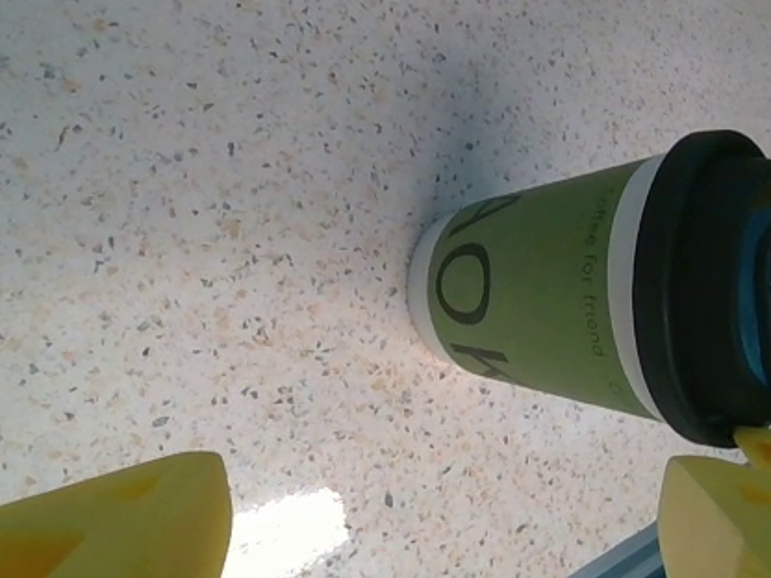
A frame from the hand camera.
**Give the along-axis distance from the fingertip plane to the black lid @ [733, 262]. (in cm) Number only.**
8.5

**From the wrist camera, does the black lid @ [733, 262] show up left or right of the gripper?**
right

